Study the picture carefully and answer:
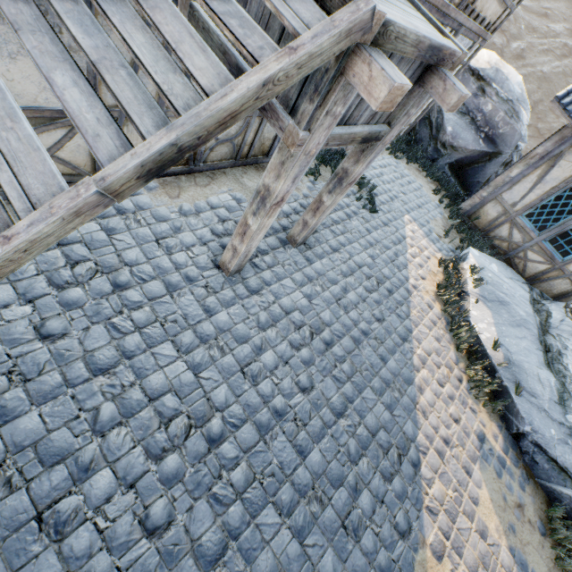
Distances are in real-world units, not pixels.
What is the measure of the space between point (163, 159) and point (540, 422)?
6845 millimetres

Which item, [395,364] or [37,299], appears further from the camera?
[395,364]

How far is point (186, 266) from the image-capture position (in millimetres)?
3766

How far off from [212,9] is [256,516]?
404cm

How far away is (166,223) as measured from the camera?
3939 mm

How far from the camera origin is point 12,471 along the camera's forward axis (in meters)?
2.24

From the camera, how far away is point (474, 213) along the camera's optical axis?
27.4ft

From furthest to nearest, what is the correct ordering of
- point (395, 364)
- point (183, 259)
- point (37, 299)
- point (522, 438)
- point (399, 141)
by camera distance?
point (399, 141) > point (522, 438) > point (395, 364) > point (183, 259) > point (37, 299)

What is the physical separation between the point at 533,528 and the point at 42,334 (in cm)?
704

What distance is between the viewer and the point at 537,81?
102 ft

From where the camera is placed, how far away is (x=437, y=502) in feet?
12.5

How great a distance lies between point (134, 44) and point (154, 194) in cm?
262

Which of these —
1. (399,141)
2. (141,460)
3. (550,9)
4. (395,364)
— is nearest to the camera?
(141,460)

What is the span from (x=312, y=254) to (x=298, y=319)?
1344 millimetres

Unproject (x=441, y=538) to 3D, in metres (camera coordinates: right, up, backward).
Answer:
(1.96, -3.17, -3.59)

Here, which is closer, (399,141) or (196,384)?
(196,384)

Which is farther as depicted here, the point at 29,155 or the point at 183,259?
the point at 183,259

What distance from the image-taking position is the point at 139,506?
2.48 meters

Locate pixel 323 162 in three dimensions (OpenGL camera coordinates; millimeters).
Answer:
(851, 2840, -6562)

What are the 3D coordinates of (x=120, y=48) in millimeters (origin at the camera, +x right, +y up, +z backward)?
(-1534, 2196, -2646)

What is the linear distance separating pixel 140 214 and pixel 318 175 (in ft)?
12.7

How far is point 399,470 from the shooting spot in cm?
376

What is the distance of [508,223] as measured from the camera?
791cm
